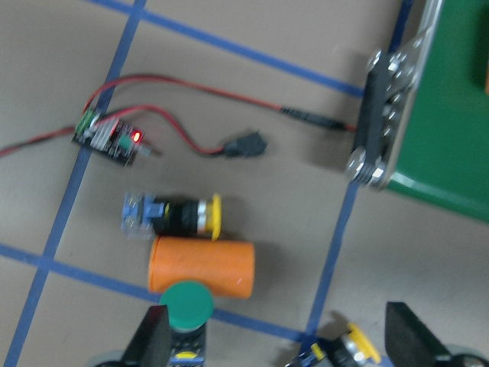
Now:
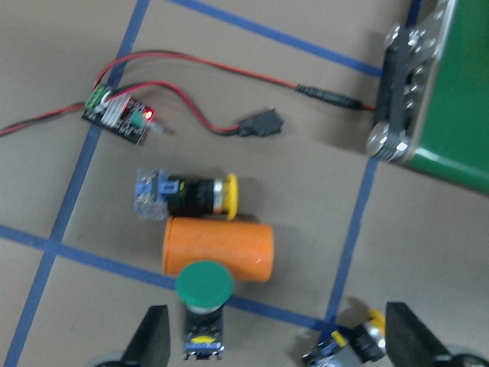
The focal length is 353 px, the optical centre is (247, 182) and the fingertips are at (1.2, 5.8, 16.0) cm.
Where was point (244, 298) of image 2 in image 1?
[227, 311]
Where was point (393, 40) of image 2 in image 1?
[374, 65]
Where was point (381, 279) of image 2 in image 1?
[361, 294]
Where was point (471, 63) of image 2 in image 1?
[446, 91]
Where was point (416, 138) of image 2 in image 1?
[391, 165]
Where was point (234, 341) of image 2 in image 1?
[218, 352]
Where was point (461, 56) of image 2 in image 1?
[439, 86]
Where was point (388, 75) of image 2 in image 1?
[368, 99]
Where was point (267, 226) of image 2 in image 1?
[248, 246]
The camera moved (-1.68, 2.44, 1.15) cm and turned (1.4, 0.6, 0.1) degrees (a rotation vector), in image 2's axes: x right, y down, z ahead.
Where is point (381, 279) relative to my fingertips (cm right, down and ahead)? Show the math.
Match in image 1: (361, 294)
Lens distortion: small
With the camera's turn undone = (361, 294) rotated by (-1.4, -0.6, -0.1) degrees = (358, 303)
Disparity in y = 303 - 279 = 24 px
Pixels from centre = 303 - 182 = 121 px
Depth = (focal length * move down - pixels from centre * move ahead) / disparity = (353 * 2.44 - 121 * 1.15) / 24 = (861.32 - 139.15) / 24 = 722.17 / 24 = 30.1 cm
Right of the camera = (x - centre x) * depth / focal length = (381 - 247) * 30.1 / 353 = 11.4 cm
Down from the camera = (y - centre y) * depth / focal length = (279 - 182) * 30.1 / 353 = 8.3 cm
Offset = (right, down, depth) - fingertips = (11.4, 8.3, 30.1) - (1.2, 5.8, 16.0) = (10.2, 2.5, 14.1) cm
If I closed now, would that point be between the fingertips? no
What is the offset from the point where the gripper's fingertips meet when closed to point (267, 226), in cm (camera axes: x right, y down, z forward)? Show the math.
Match in image 1: (248, 246)
Lens distortion: small
With the camera's turn undone = (248, 246) rotated by (-1.4, -0.6, -0.1) degrees = (244, 255)
Disparity in y = 255 - 226 = 29 px
Pixels from centre = 255 - 182 = 73 px
Depth = (focal length * move down - pixels from centre * move ahead) / disparity = (353 * 2.44 - 73 * 1.15) / 29 = (861.32 - 83.95) / 29 = 777.37 / 29 = 26.8 cm
Right of the camera = (x - centre x) * depth / focal length = (267 - 247) * 26.8 / 353 = 1.5 cm
Down from the camera = (y - centre y) * depth / focal length = (226 - 182) * 26.8 / 353 = 3.3 cm
Offset = (right, down, depth) - fingertips = (1.5, 3.3, 26.8) - (1.2, 5.8, 16.0) = (0.3, -2.5, 10.8) cm
If I closed now, would that point be between the fingertips? no
